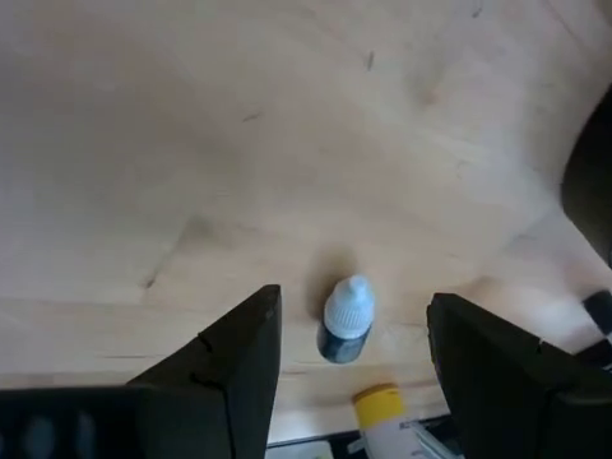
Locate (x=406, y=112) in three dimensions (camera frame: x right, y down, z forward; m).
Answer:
(0.023, -0.027, 0.096)

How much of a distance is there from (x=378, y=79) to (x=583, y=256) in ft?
0.547

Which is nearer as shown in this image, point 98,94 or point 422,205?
point 98,94

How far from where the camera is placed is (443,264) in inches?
6.32

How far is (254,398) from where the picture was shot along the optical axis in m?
0.076

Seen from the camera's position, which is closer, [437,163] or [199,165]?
[199,165]

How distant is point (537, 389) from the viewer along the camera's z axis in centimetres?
6.1

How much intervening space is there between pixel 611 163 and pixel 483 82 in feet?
0.173

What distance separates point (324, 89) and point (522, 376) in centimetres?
6.4

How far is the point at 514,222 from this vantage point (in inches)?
5.89

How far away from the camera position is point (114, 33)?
0.067m

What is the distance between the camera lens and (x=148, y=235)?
10.6 cm

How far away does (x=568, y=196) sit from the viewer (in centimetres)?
14.0

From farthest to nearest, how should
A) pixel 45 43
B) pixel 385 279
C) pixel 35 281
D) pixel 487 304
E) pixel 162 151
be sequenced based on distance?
1. pixel 487 304
2. pixel 385 279
3. pixel 35 281
4. pixel 162 151
5. pixel 45 43

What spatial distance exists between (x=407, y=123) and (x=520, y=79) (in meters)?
0.029

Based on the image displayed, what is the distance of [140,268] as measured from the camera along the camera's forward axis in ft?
0.379

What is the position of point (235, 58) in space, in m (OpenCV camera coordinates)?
(-0.013, -0.031, 0.076)
